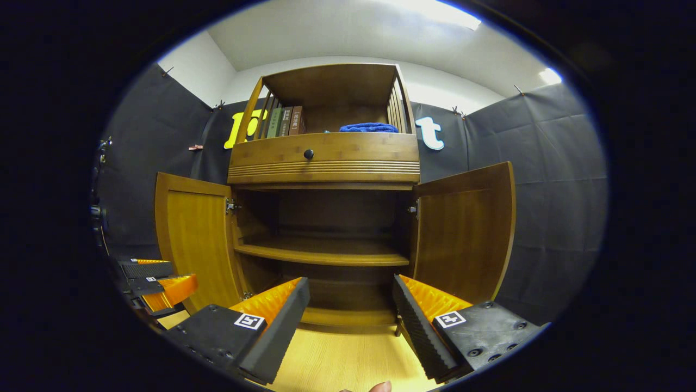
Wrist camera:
(1) depth from camera for pixel column 232, row 130
In centimeters, please. Round it. Digits only.
Solution: 86
(2) How much larger is the depth of pixel column 271, row 216 than that of pixel column 323, row 317? In centimeters, please. Round it. Digits only.
Solution: 25
(3) What depth does the camera see pixel column 421, row 128 at? In centimeters, please. Round it. Digits only.
Solution: 100
